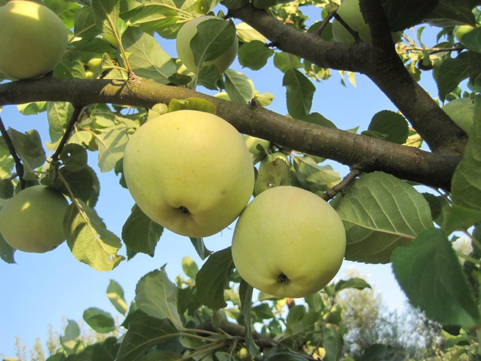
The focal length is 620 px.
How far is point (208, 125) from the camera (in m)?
0.355
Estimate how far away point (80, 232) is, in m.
0.509
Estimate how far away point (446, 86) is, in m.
0.521
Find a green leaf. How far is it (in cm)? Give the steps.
Location: (380, 217)
Opposite edges: (346, 239), (419, 193)
Size in pixels = sqrt((419 - 346)**2 + (239 - 193)**2) = 86 px
Real size ~ 5.3 cm
Depth = focal length * real size / size in pixels = 620 * 5.3 / 86 = 38.2 cm
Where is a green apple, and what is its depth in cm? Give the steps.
Location: (189, 171)
Opposite edges: (133, 135), (243, 208)
Size in pixels = sqrt((243 - 133)**2 + (208 - 135)**2) = 132 px
Real size ~ 7.5 cm
Depth = focal length * real size / size in pixels = 620 * 7.5 / 132 = 35.2 cm
